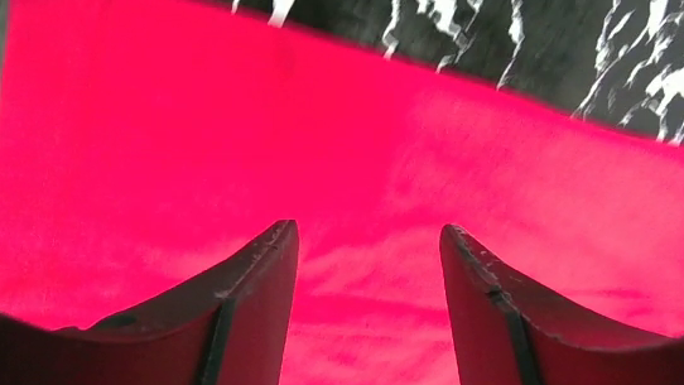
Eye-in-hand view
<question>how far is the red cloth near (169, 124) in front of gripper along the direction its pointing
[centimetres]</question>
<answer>About 4.3cm.</answer>
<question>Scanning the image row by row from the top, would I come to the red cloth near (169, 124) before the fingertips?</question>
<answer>Yes.</answer>
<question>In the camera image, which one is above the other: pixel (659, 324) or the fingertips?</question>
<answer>The fingertips.</answer>
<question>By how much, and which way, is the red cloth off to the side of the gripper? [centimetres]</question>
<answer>Left 7.1cm.</answer>
